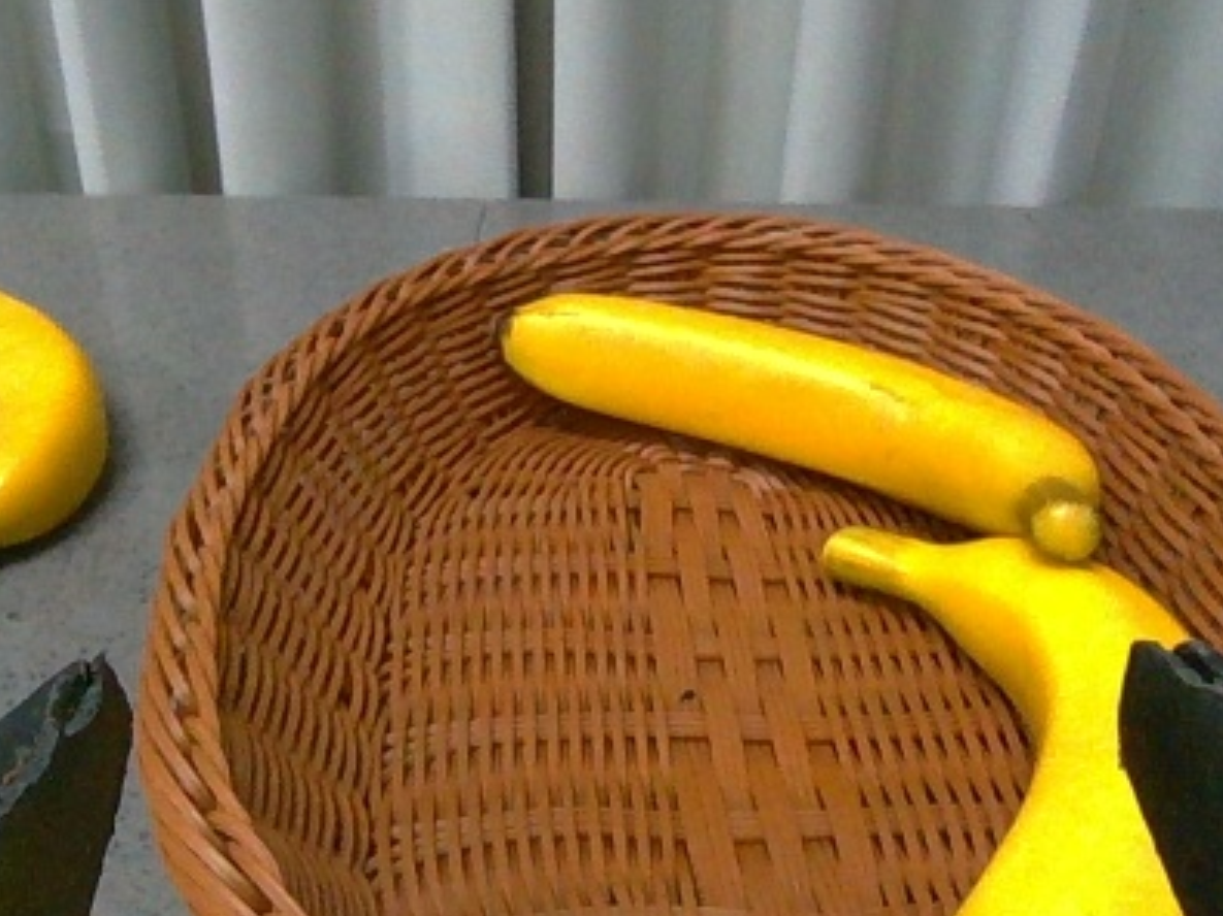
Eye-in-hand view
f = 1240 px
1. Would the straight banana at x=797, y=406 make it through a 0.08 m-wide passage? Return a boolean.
True
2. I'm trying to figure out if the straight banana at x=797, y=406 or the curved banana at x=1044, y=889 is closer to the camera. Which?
Pretty sure it's the curved banana.
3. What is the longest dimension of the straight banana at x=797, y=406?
It comes to about 0.177 m.
